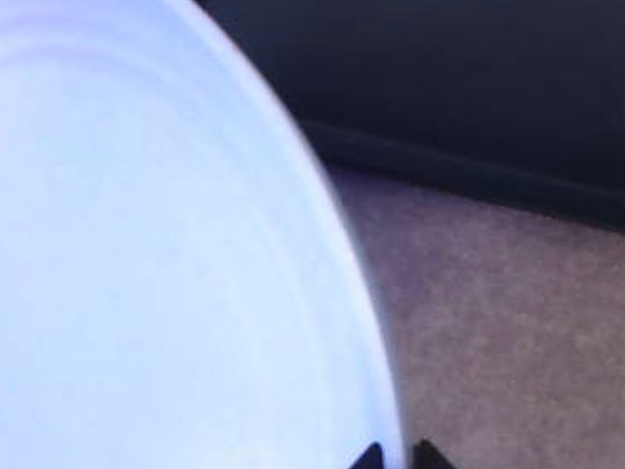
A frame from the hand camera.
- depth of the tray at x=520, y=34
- 26.5 centimeters.
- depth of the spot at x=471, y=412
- 24.5 centimeters.
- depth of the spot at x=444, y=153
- 26.7 centimeters.
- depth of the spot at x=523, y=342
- 24.3 centimeters.
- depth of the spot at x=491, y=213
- 25.8 centimeters.
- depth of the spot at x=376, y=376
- 11.0 centimeters.
